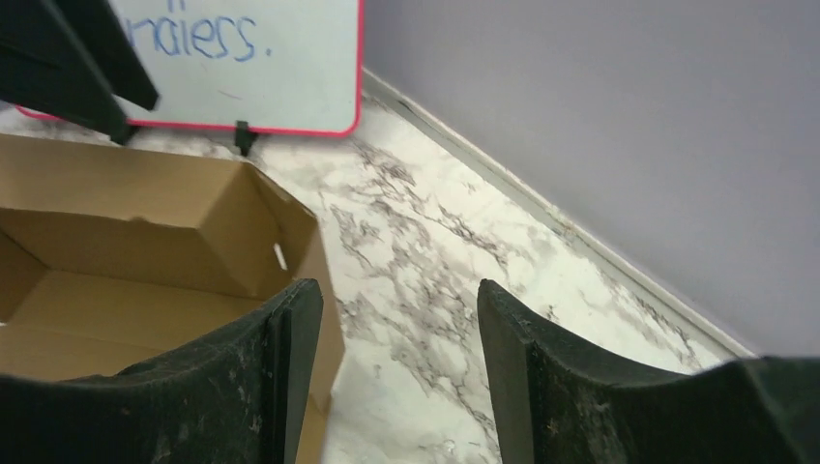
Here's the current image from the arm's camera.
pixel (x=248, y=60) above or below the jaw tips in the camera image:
above
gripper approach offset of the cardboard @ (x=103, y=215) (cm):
6.8
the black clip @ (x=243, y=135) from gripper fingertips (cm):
42.0
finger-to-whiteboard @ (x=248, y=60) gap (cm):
43.9
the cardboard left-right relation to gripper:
left
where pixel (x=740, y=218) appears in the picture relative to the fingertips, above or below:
above
